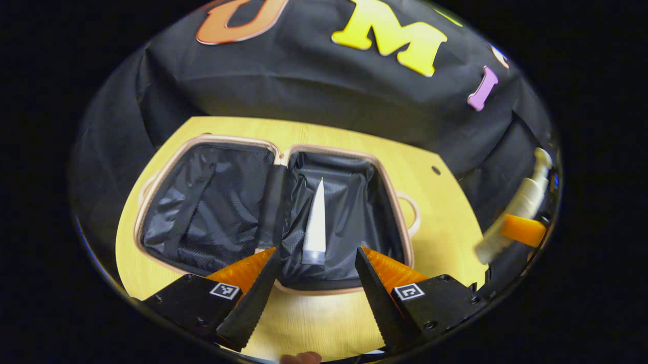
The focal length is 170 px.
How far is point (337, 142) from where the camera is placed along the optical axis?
0.500 m

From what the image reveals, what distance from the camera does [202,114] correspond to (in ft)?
1.403

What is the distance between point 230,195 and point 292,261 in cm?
15.7

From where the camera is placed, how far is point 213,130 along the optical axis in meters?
0.406

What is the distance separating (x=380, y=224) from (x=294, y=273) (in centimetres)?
19.4

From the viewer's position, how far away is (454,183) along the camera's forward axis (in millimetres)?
566

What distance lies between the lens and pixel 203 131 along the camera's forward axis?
0.392 meters

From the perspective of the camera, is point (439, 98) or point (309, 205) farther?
point (439, 98)

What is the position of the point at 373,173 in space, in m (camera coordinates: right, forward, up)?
(0.117, 0.376, 0.022)

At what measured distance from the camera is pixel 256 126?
46.1 centimetres

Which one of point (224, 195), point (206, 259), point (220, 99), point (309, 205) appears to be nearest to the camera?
point (206, 259)

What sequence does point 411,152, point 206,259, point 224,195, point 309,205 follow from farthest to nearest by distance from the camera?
point 411,152
point 309,205
point 224,195
point 206,259

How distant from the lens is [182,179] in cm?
22.2

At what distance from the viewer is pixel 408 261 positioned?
0.689 ft

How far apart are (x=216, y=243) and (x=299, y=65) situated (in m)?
0.507

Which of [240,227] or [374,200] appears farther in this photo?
[374,200]

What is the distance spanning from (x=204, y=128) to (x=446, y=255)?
0.838 metres

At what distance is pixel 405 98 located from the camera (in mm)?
441

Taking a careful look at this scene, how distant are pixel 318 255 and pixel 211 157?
0.297 metres

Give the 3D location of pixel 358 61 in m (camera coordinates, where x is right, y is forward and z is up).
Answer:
(0.099, 0.341, 0.392)

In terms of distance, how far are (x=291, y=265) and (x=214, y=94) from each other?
1.916 ft

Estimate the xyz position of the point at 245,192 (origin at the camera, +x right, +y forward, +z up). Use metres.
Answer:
(-0.131, 0.254, -0.020)

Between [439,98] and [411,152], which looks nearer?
[439,98]
